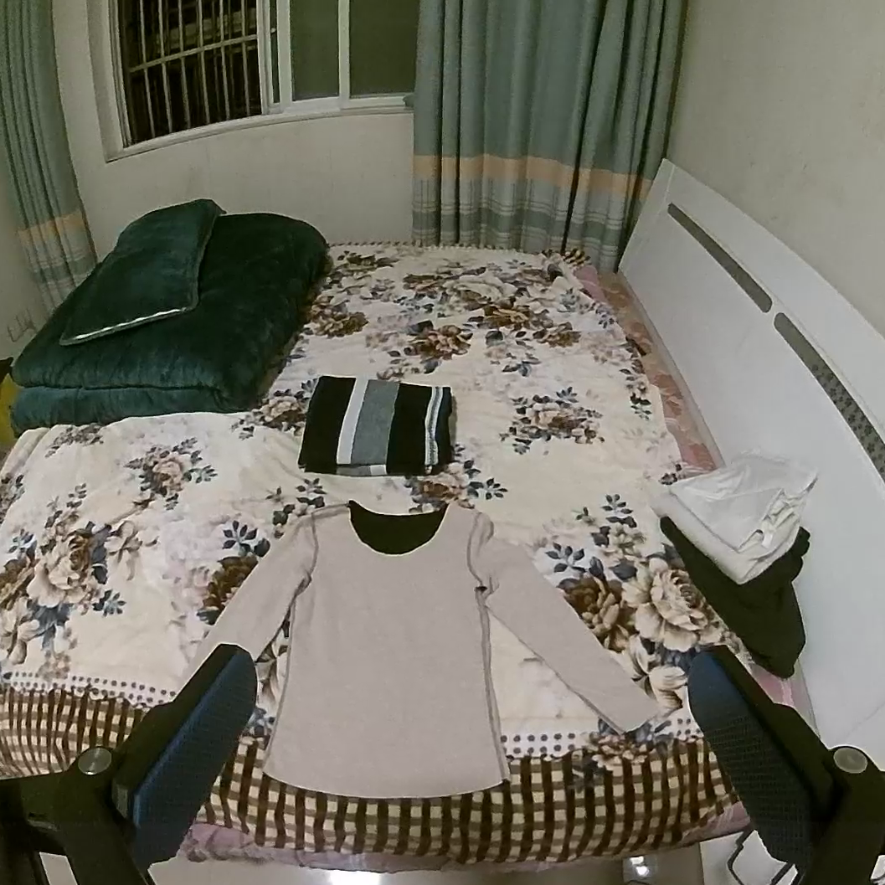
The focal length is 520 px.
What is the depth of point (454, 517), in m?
0.32
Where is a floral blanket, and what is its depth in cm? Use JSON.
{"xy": [110, 541], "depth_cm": 31.2}
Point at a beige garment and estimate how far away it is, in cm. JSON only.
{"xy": [385, 700], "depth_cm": 23.6}
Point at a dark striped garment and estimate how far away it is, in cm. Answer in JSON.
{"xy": [362, 428], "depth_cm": 35.0}
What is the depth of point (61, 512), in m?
0.34
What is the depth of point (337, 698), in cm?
23.6
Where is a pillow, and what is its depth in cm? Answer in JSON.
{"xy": [143, 280], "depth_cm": 42.4}
